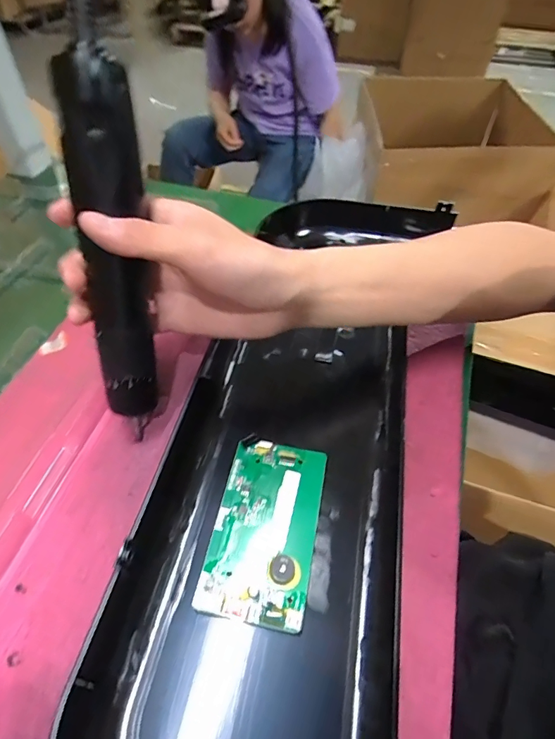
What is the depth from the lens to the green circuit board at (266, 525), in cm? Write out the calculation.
Edge pixels: (285, 445), (244, 622)
Physical span parallel to the image plane ≈ 11.0 cm
Span in pixels = √((285 − 244)² + (622 − 445)²) = 182 px
Focal length ≈ 440 px
Depth = focal length × physical span / span in pixels = 440 × 11.0 / 182 = 26.6 cm
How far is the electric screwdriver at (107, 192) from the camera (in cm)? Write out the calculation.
Edge pixels: (79, 40), (140, 439)
Physical span parallel to the image plane ≈ 23.0 cm
Span in pixels = √((140 − 79)² + (439 − 40)²) = 404 px
Depth = focal length × physical span / span in pixels = 440 × 23.0 / 404 = 25.0 cm
